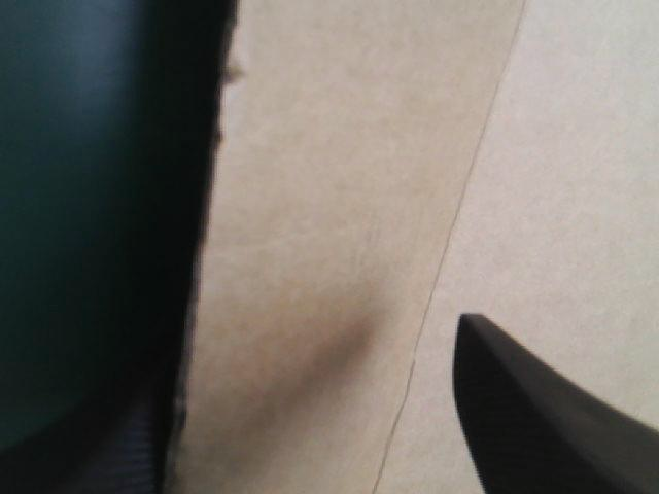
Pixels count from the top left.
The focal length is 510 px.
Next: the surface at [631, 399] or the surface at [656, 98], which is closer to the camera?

the surface at [656, 98]

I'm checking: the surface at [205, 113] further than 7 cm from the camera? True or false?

true

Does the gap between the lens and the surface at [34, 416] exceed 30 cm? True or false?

false

